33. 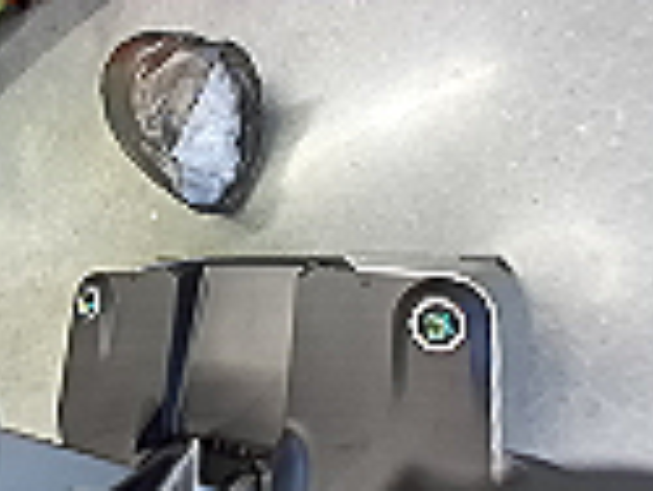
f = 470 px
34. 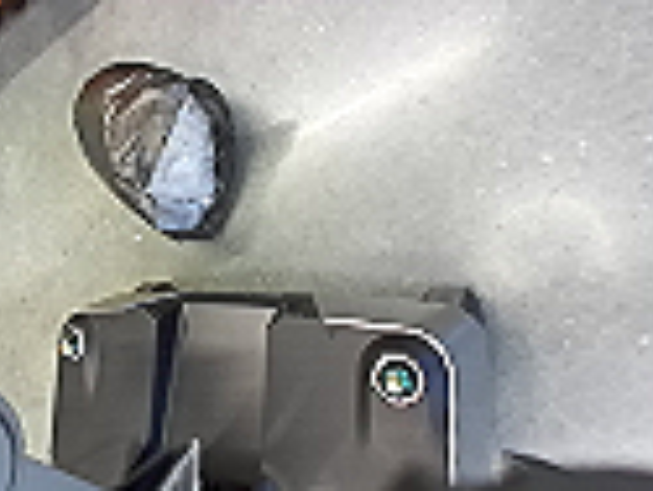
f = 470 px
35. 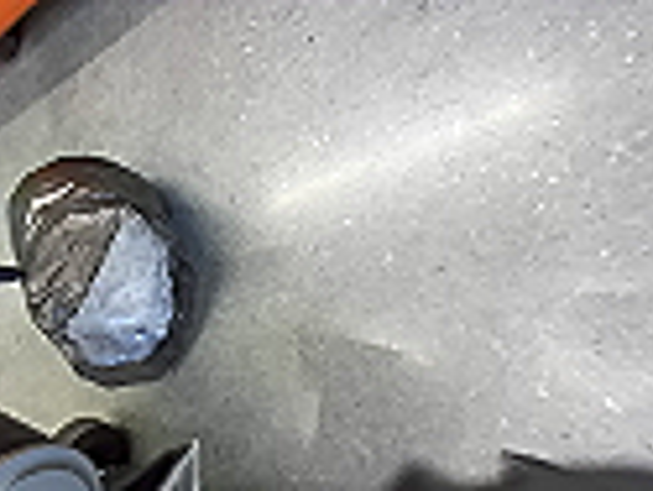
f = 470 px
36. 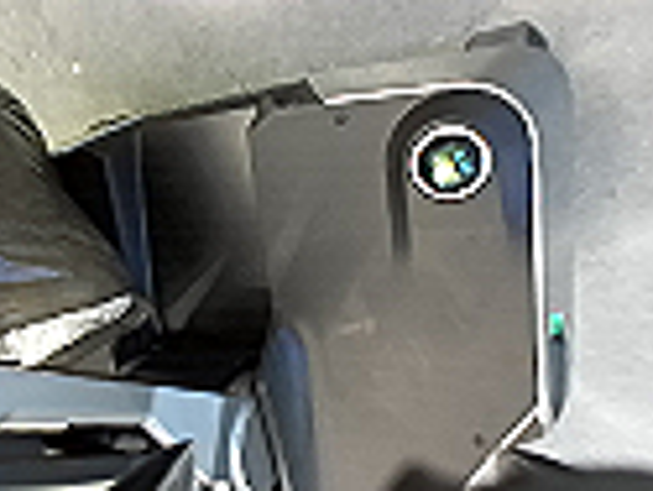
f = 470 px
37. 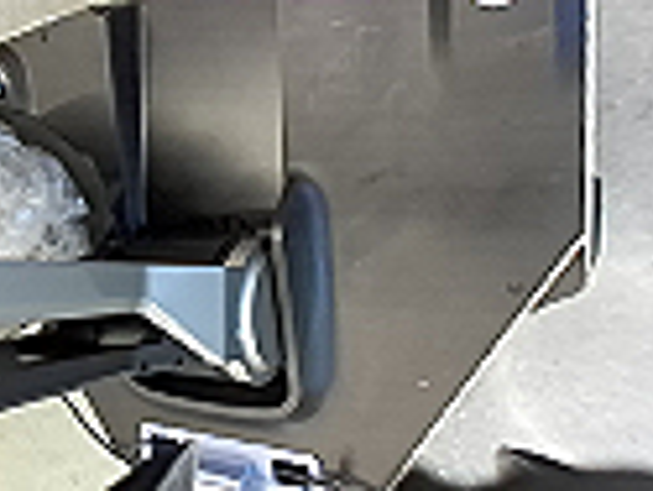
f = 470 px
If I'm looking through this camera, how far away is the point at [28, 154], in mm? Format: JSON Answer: {"estimate_mm": 284}
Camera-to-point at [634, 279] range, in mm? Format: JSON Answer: {"estimate_mm": 610}
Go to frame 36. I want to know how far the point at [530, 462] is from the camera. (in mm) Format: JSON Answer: {"estimate_mm": 99}
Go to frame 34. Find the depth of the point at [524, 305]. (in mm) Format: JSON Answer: {"estimate_mm": 738}
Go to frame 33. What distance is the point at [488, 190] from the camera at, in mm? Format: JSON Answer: {"estimate_mm": 768}
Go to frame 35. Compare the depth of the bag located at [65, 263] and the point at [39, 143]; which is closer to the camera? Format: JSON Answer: {"estimate": "bag located at [65, 263]"}
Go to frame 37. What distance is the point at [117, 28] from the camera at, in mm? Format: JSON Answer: {"estimate_mm": 475}
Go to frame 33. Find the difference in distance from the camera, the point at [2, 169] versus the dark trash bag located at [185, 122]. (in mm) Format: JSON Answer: {"estimate_mm": 511}
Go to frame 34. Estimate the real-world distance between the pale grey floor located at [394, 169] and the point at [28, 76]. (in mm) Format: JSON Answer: {"estimate_mm": 1058}
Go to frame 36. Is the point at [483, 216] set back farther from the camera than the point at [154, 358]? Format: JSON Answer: {"estimate": false}
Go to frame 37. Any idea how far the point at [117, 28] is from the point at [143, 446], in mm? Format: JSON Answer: {"estimate_mm": 464}
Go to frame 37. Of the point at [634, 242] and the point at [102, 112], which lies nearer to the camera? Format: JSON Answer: {"estimate": "point at [102, 112]"}
